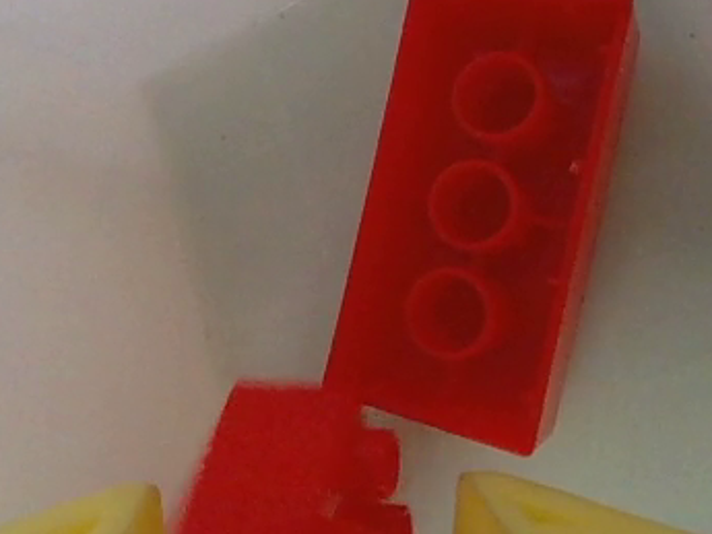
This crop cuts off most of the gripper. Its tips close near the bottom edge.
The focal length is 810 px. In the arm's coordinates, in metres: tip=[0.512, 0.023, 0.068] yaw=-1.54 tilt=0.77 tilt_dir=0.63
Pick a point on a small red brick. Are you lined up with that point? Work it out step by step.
Small red brick: at (287, 530)
Where the gripper would land, going straight down: (307, 515)
Error right in the image ~ -0.002 m
Error up in the image ~ -0.002 m
Image right, in the arm's axes = (cos(yaw), sin(yaw)) = (cos(-1.54), sin(-1.54)) = (0.031, -1.000)
Image up, in the arm's axes = (-sin(yaw), cos(yaw)) = (1.000, 0.031)
Move = error right * image right + error up * image up = -0.002 * (0.031, -1.000) + (-0.002) * (1.000, 0.031) = (-0.002, 0.002) m
New position = tip + move = (0.512, 0.023) + (-0.002, 0.002) = (0.510, 0.025) m
Distance to move = sqrt((-0.002)**2 + 0.002**2) = 0.003 m
Lined up (within 0.02 m)? 0.003 < 0.02, so yes
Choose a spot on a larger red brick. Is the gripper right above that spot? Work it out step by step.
Larger red brick: at (483, 211)
Where the gripper would land, going straight down: (307, 515)
Error right in the image ~ 0.015 m
Error up in the image ~ 0.038 m
Image right, in the arm's axes = (cos(yaw), sin(yaw)) = (cos(-1.54), sin(-1.54)) = (0.031, -1.000)
Image up, in the arm's axes = (-sin(yaw), cos(yaw)) = (1.000, 0.031)
Move = error right * image right + error up * image up = 0.015 * (0.031, -1.000) + 0.038 * (1.000, 0.031) = (0.038, -0.014) m
New position = tip + move = (0.512, 0.023) + (0.038, -0.014) = (0.550, 0.009) m
Distance to move = sqrt(0.038**2 + (-0.014)**2) = 0.040 m
Lined up (within 0.02 m)? 0.040 >= 0.02, so no
